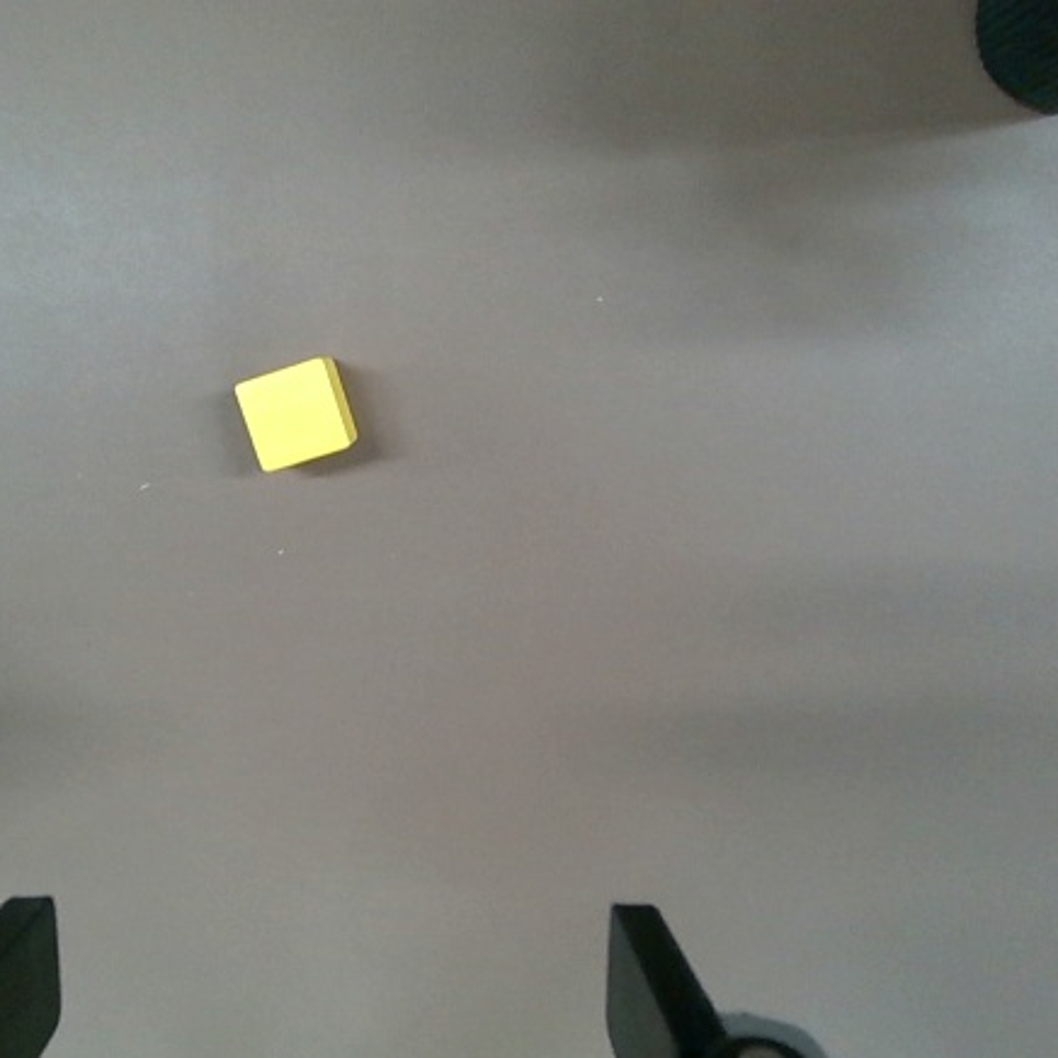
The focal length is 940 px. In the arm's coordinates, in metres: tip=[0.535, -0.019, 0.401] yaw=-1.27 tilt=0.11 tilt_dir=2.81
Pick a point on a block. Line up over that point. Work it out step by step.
Block: pixel (294, 416)
Where the gripper would land: (421, 549)
Error right in the image ≈ -0.065 m
Error up in the image ≈ 0.081 m
Image right, in the arm's axes = (cos(yaw), sin(yaw)) = (cos(-1.27), sin(-1.27)) = (0.296, -0.955)
Image up, in the arm's axes = (-sin(yaw), cos(yaw)) = (0.955, 0.296)
Move = error right × image right + error up × image up = -0.065 × (0.296, -0.955) + 0.081 × (0.955, 0.296) = (0.058, 0.086) m
Goal = tip + move = (0.535, -0.019) + (0.058, 0.086) = (0.593, 0.067) m
Distance to move = √(0.058² + 0.086²) = 0.104 m
Lined up already (within 0.02 m)? 0.104 ≥ 0.02, so no
